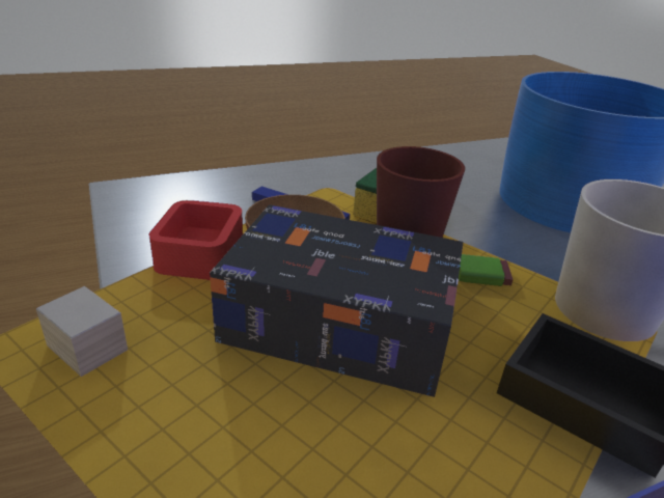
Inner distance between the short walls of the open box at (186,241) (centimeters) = 6.1
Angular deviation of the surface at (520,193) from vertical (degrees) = 4
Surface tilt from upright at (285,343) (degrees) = 0
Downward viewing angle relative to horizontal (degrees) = 32
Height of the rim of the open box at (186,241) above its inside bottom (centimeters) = 2.5
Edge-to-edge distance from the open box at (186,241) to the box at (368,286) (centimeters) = 2.9
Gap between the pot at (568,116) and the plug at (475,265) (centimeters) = 11.2
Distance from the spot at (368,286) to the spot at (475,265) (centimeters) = 16.1
